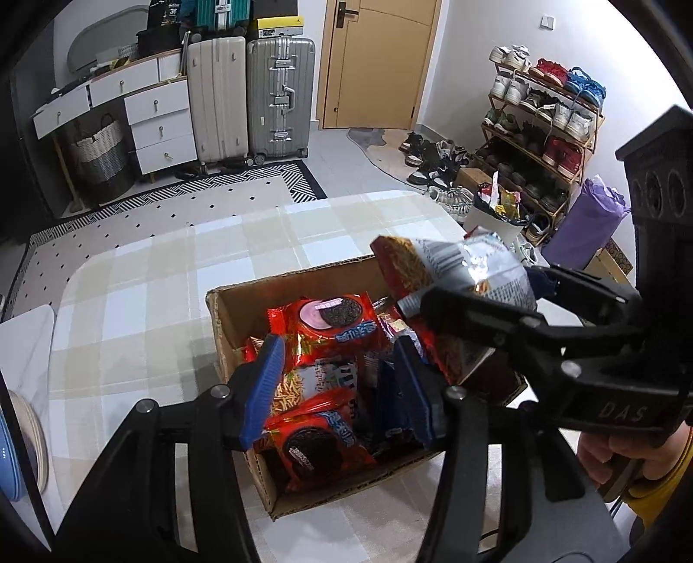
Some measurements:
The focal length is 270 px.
i need the depth for the surface at <220, 208>
[meters] Roughly is fine. Answer in a sentence.
Measured from the camera, the surface at <220, 208> is 1.1 meters away.
i need the depth for the surface at <550, 171>
[meters] Roughly is fine. Answer in a sentence.
Measured from the camera, the surface at <550, 171> is 1.1 meters away.
i need the depth for the surface at <278, 118>
[meters] Roughly is fine. Answer in a sentence.
Measured from the camera, the surface at <278, 118> is 1.2 meters away.
i need the depth for the surface at <503, 224>
[meters] Roughly is fine. Answer in a sentence.
Measured from the camera, the surface at <503, 224> is 0.8 meters away.
i need the depth for the surface at <351, 190>
[meters] Roughly is fine. Answer in a sentence.
Measured from the camera, the surface at <351, 190> is 1.3 meters away.
i need the depth for the surface at <353, 74>
[meters] Roughly is fine. Answer in a sentence.
Measured from the camera, the surface at <353, 74> is 1.6 meters away.
